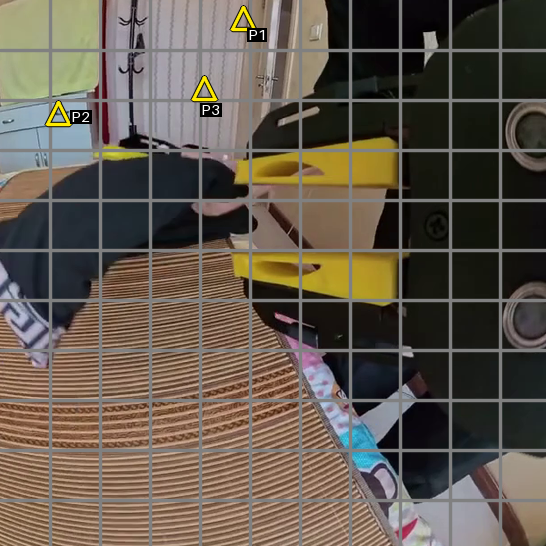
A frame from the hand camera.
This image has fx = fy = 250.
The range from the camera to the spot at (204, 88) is 1.77 m.
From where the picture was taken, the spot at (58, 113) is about 1.10 m away.
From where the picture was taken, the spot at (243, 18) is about 1.45 m away.
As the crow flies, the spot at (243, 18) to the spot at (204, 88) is 0.78 m.
